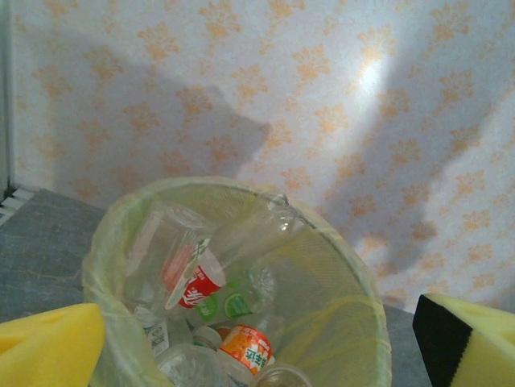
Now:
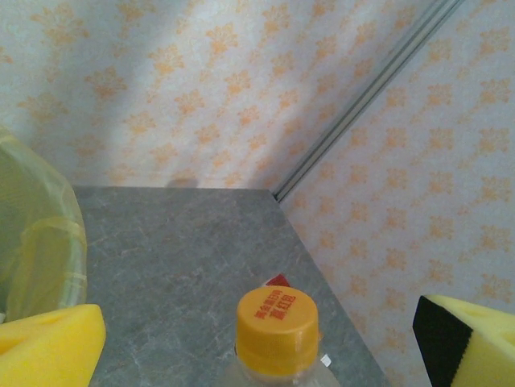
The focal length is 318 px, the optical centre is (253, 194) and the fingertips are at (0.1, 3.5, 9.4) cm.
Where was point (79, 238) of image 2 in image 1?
[383, 316]
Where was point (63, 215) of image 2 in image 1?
[371, 297]
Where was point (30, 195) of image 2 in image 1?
[343, 277]
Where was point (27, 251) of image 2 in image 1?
[323, 316]
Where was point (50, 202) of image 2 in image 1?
[361, 285]
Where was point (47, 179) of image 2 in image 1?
[359, 268]
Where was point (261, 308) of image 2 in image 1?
out of view
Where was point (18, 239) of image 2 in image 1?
[318, 305]
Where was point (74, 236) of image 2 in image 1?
[379, 314]
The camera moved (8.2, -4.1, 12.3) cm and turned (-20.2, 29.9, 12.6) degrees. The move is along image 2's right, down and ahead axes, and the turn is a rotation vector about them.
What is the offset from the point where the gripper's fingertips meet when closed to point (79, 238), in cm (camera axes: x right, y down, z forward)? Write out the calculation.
Same point in image 1: (383, 316)
Lens distortion: small
Corrected for the turn = (383, 316) rotated by (20.2, -29.9, -12.6) degrees = (216, 183)
Parallax in x = 216 - 79 = 137 px
Pixels from centre = 216 - 253 = -37 px
Depth = (focal length · move right - pixels from centre · move ahead) / parallax = (318 · 8.2 - (-37) · 12.3) / 137 = (2607.6 - (-455.1)) / 137 = 3062.7 / 137 = 22.4 cm
Right of the camera ≈ -12.5 cm
Down from the camera ≈ 3.1 cm
Offset = (right, down, depth) - fingertips = (-12.5, 3.1, 22.4) - (0.1, 3.5, 9.4) = (-12.6, -0.4, 13.0) cm
Between the fingers? no
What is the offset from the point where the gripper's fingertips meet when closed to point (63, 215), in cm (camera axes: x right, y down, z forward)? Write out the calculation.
Same point in image 1: (371, 297)
Lens distortion: small
Corrected for the turn = (371, 297) rotated by (20.2, -29.9, -12.6) degrees = (204, 170)
Parallax in x = 204 - 63 = 141 px
Pixels from centre = 204 - 253 = -49 px
Depth = (focal length · move right - pixels from centre · move ahead) / parallax = (318 · 8.2 - (-49) · 12.3) / 141 = (2607.6 - (-602.7)) / 141 = 3210.3 / 141 = 22.8 cm
Right of the camera ≈ -13.8 cm
Down from the camera ≈ 1.6 cm
Offset = (right, down, depth) - fingertips = (-13.8, 1.6, 22.8) - (0.1, 3.5, 9.4) = (-13.9, -1.9, 13.4) cm
Between the fingers? no
